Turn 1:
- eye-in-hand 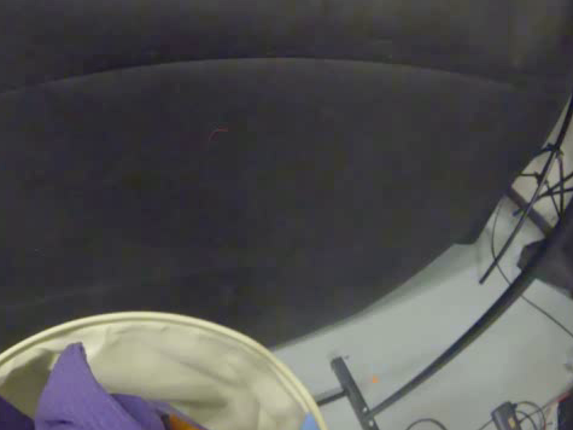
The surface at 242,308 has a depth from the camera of 64.1cm.
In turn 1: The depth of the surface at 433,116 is 49.4cm.
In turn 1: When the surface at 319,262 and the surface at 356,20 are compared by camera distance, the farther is the surface at 319,262.
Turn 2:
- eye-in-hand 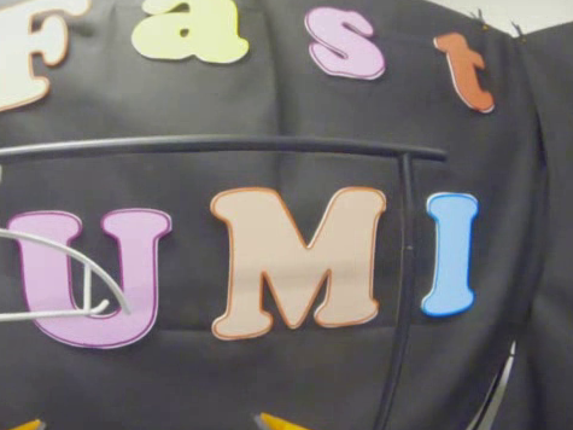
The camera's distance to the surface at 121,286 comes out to 63.3cm.
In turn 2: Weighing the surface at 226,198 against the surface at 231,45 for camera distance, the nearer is the surface at 226,198.
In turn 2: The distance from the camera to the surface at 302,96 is 79.1cm.
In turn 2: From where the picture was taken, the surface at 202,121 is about 71.4cm away.
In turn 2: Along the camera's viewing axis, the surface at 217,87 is 73.8cm out.
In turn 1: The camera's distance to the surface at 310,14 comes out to 35.9cm.
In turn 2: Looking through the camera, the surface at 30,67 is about 62.2cm away.
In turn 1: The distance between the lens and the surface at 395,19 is 38.8cm.
